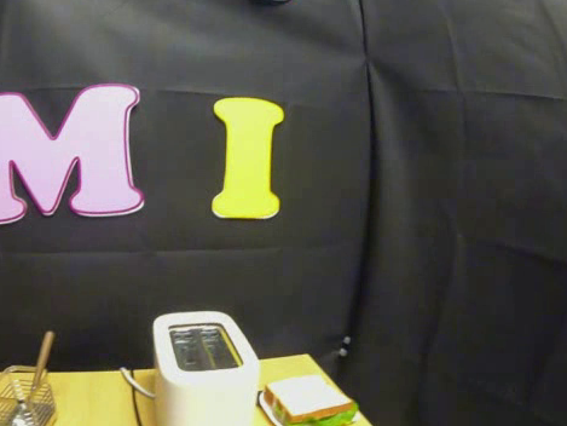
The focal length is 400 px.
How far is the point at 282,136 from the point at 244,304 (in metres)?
0.469

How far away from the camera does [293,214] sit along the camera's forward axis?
955 millimetres

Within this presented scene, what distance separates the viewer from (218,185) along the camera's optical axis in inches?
34.21

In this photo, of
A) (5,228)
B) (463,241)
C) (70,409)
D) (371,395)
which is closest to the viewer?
(70,409)

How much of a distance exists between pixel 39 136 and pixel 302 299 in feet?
2.524

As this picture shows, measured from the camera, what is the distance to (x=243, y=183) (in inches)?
35.19

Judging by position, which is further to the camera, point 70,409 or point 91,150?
point 91,150

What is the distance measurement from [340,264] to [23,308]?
79.9 centimetres

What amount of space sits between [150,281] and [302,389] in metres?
0.445

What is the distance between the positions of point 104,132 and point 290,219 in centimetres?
48.8

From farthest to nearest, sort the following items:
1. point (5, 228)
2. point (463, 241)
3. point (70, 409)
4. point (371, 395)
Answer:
point (371, 395) > point (463, 241) > point (5, 228) > point (70, 409)

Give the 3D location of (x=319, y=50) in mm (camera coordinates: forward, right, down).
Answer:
(986, 136, -503)

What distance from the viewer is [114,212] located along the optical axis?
2.515ft

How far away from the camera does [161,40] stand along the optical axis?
2.625 ft

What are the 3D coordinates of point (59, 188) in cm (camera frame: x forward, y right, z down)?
(71.0, -45.5, -7.3)

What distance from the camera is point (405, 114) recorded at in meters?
0.969

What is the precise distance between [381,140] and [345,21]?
425 millimetres

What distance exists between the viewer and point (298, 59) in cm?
95.5

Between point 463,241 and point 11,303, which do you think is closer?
point 11,303

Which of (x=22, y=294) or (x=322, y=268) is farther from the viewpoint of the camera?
(x=322, y=268)

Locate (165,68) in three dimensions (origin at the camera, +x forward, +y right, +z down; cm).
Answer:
(80.5, -23.8, -38.3)

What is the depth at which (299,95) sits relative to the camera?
95.5 cm

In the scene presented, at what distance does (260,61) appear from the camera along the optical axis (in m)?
0.908
